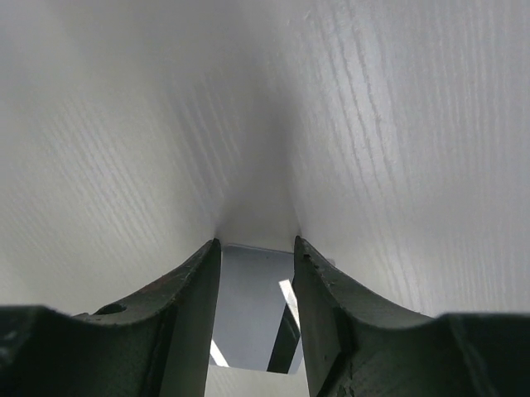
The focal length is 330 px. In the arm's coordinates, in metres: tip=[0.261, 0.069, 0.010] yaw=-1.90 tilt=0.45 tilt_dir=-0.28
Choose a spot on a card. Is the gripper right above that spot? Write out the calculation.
Card: pixel (249, 305)
Where the gripper would land: (256, 244)
Error right in the picture ≈ -0.004 m
Error up in the picture ≈ -0.038 m
Picture right, in the arm's axes = (cos(yaw), sin(yaw)) = (cos(-1.90), sin(-1.90)) = (-0.323, -0.946)
Picture up, in the arm's axes = (-sin(yaw), cos(yaw)) = (0.946, -0.323)
Move = error right × picture right + error up × picture up = -0.004 × (-0.323, -0.946) + (-0.038) × (0.946, -0.323) = (-0.035, 0.016) m
New position = tip + move = (0.261, 0.069) + (-0.035, 0.016) = (0.226, 0.085) m
Length of the move = √((-0.035)² + 0.016²) = 0.038 m
Lined up (within 0.02 m)? 0.038 ≥ 0.02, so no
